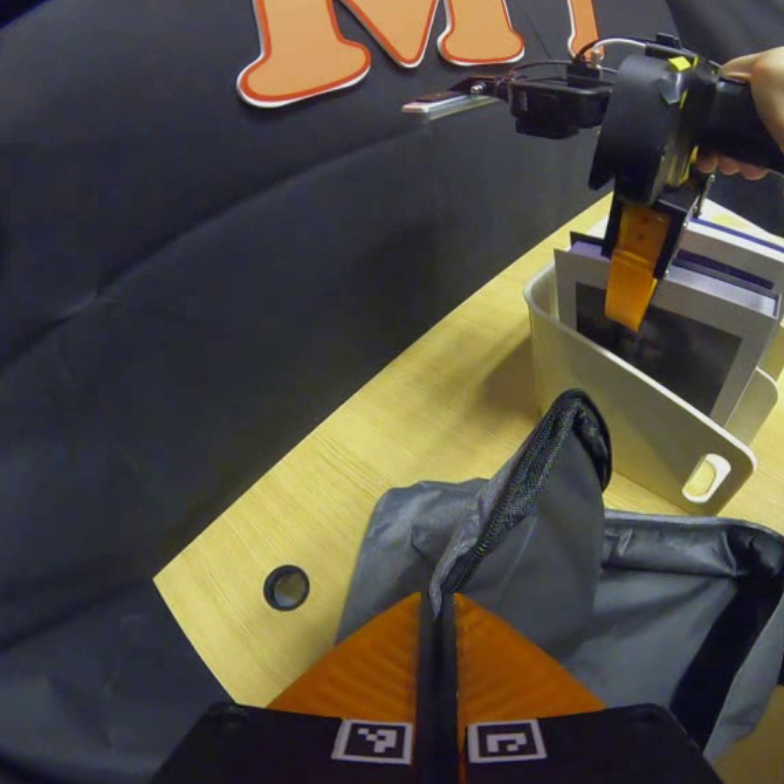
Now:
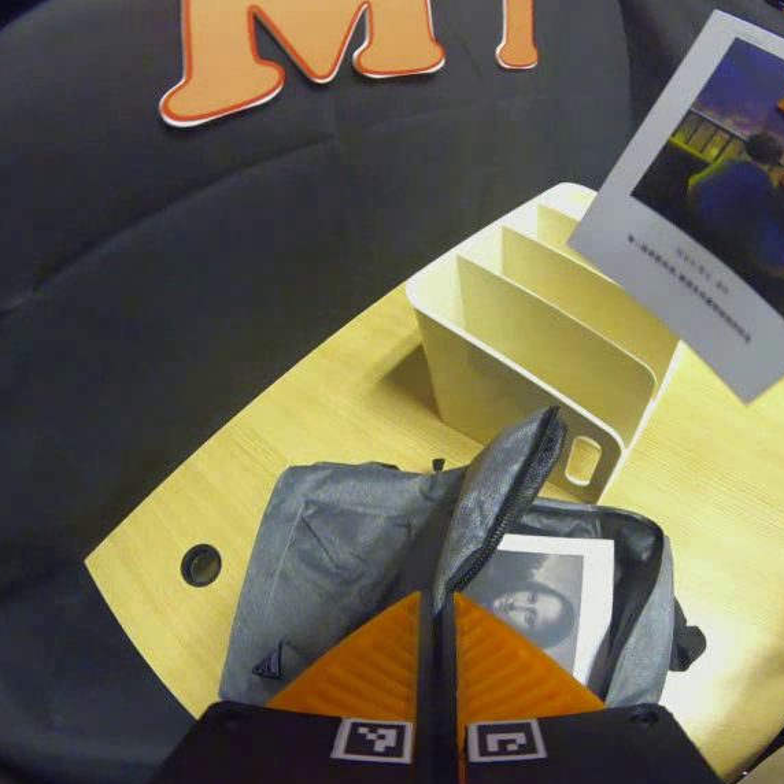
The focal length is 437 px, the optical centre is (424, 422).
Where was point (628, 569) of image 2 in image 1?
[747, 584]
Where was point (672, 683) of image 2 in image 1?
[776, 697]
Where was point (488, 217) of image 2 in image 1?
[564, 218]
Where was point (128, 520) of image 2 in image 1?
[202, 537]
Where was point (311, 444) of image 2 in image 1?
[410, 461]
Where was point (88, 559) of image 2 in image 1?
[157, 578]
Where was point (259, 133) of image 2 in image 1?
[343, 120]
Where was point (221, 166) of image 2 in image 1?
[307, 154]
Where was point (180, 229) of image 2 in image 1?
[264, 223]
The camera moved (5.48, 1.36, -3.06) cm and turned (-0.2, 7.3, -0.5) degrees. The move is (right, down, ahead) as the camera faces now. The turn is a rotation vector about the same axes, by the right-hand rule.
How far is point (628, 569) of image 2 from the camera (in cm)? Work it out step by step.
Match in image 1: (747, 584)
Lens distortion: too large to triangulate
Depth ≈ 33.1 cm
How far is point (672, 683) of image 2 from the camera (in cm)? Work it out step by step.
Match in image 1: (776, 697)
Lens distortion: too large to triangulate
Depth ≈ 28.7 cm
